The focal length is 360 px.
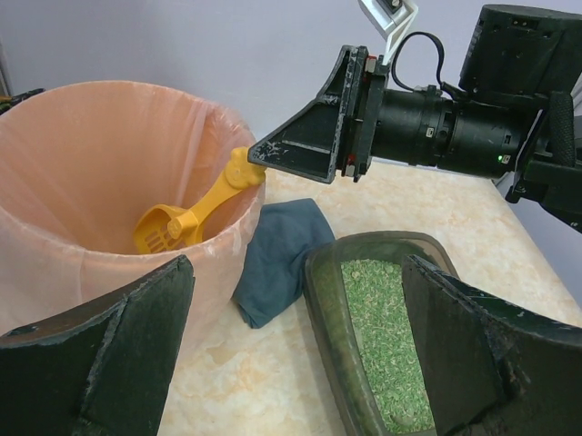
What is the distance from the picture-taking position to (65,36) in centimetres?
59.4

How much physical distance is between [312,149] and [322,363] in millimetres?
345

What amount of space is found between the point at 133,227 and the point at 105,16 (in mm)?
383

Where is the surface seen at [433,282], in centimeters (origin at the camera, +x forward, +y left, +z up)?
(11.3, -4.4, -2.0)

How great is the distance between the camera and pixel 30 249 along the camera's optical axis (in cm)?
24.8

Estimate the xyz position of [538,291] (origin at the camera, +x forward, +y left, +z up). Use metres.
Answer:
(0.761, -0.527, -0.157)

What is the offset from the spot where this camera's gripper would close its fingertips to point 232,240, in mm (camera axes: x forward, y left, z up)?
(151, 54, 1)

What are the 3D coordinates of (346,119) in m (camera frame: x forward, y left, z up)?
(0.267, -0.039, 0.075)

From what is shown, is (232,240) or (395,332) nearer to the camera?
(232,240)

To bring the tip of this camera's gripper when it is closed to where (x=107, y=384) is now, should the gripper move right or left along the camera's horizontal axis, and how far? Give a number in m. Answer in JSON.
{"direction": "left", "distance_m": 0.046}

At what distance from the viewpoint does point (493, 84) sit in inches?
9.75

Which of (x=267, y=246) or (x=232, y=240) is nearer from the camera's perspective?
(x=232, y=240)

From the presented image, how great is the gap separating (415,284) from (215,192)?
26.1cm

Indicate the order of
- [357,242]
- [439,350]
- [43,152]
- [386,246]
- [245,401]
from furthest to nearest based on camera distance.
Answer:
[386,246], [357,242], [245,401], [43,152], [439,350]

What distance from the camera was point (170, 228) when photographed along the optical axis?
0.369m

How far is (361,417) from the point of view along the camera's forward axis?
0.398 metres

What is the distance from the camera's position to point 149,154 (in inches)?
16.64

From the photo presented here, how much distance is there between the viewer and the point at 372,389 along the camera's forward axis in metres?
0.454

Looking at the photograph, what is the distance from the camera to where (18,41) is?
0.589m

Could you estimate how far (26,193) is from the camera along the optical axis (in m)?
0.306

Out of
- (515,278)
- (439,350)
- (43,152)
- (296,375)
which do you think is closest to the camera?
(439,350)

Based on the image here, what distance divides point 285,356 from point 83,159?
0.356 m

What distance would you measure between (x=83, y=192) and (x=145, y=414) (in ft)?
1.157

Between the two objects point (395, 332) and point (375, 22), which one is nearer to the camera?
point (375, 22)

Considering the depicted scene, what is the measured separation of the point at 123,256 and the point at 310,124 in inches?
6.81

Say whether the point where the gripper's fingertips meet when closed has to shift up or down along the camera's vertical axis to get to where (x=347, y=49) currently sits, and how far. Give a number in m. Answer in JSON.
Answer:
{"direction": "up", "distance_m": 0.140}

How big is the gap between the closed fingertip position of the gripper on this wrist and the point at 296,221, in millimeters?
473
